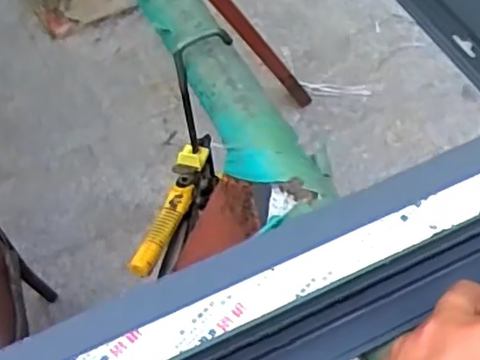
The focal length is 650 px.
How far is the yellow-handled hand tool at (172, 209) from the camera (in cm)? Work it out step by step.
Edges: (208, 135), (143, 278)
Real size across the line of sight ≈ 16.5 cm
Apparent size = √((208 − 143)² + (278 − 135)²) = 157 px
Distance = focal length × real size / apparent size = 650 × 16.5 / 157 = 68.3 cm
